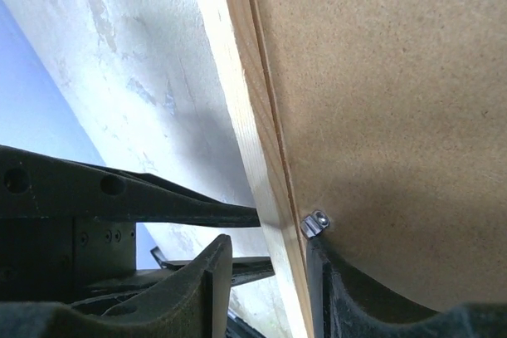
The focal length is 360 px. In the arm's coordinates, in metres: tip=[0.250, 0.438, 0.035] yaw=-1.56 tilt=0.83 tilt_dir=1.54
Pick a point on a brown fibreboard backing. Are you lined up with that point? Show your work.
Brown fibreboard backing: pixel (448, 99)
Spot straight below the gripper: (278, 235)
Error right in the picture ≈ 0.039 m
Error up in the picture ≈ 0.078 m
Picture right, in the arm's axes = (cos(yaw), sin(yaw)) = (cos(-1.56), sin(-1.56)) = (0.011, -1.000)
Picture up, in the arm's axes = (-sin(yaw), cos(yaw)) = (1.000, 0.011)
Move = error right × picture right + error up × picture up = 0.039 × (0.011, -1.000) + 0.078 × (1.000, 0.011) = (0.078, -0.038) m
Target = tip + move = (0.250, 0.438) + (0.078, -0.038) = (0.328, 0.400) m
Distance to move = √(0.078² + (-0.038)²) = 0.087 m
Lined up (within 0.02 m)? 0.087 ≥ 0.02, so no
